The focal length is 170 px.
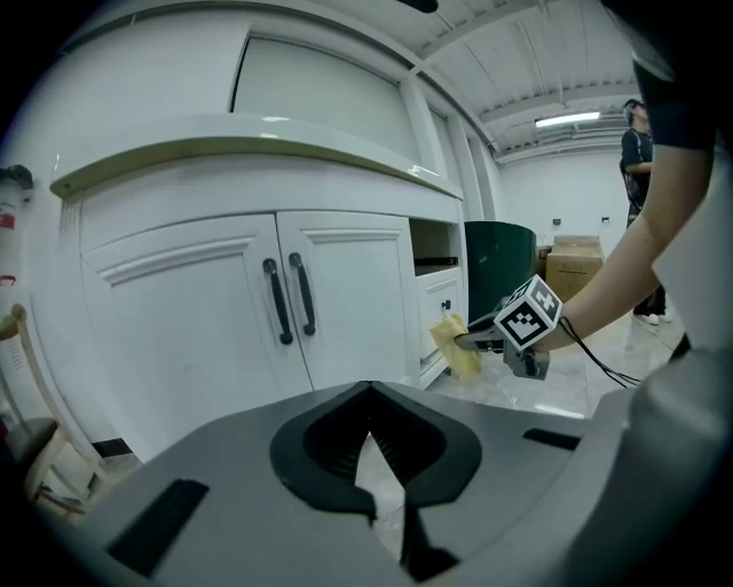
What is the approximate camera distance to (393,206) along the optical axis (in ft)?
1.16

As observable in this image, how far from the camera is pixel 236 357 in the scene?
0.643 feet

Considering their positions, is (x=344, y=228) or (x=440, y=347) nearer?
(x=344, y=228)

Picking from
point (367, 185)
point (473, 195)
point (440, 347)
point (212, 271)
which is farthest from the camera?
point (473, 195)

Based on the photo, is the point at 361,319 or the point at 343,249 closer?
the point at 343,249

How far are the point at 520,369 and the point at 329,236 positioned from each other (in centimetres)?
40.1

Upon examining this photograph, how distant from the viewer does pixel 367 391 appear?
3.79 inches

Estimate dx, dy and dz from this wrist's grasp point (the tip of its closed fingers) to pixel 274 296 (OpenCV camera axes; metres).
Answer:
(-0.131, -0.052, 0.104)

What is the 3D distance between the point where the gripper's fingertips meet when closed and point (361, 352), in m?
0.22

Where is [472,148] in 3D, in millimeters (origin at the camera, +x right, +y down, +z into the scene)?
(2017, -2819, 2417)

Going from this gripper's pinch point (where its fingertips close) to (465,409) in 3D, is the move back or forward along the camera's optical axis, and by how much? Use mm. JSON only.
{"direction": "back", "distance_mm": 44}

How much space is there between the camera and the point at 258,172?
0.19 m

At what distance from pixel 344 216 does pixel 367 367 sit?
0.29 m

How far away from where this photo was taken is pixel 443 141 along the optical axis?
178.9 cm

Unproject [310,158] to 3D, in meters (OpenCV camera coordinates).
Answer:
(-0.093, -0.226, 0.236)

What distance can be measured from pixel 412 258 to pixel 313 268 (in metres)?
0.24

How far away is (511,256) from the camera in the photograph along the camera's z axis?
2.499 ft

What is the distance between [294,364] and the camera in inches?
9.73

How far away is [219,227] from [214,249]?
29mm

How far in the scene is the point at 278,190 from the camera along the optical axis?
21.4 centimetres

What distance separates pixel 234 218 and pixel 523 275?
123.3 cm

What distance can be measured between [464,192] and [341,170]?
103.50 inches

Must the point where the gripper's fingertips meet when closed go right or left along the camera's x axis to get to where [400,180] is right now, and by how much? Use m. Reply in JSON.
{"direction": "right", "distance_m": 0.070}

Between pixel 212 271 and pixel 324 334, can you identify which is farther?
pixel 324 334

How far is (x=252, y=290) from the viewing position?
0.21 meters

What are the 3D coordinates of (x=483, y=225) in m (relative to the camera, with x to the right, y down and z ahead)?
(0.539, -0.324, 0.680)

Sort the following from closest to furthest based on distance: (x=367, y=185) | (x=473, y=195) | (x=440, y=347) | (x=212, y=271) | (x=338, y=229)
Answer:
1. (x=212, y=271)
2. (x=338, y=229)
3. (x=367, y=185)
4. (x=440, y=347)
5. (x=473, y=195)
